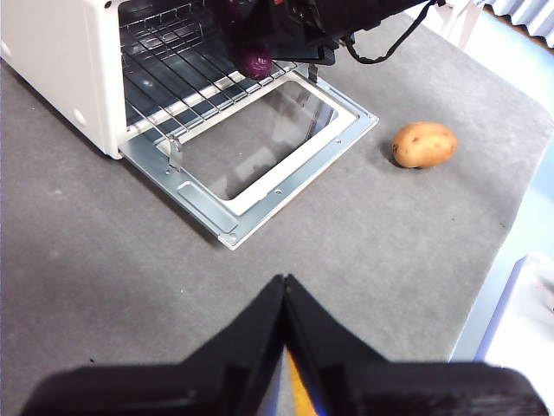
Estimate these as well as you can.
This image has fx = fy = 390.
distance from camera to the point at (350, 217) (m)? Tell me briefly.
0.485 m.
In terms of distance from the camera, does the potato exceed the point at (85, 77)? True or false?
true
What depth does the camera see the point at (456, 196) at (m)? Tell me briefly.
Somewhere near 0.558 m.
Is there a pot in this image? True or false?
false
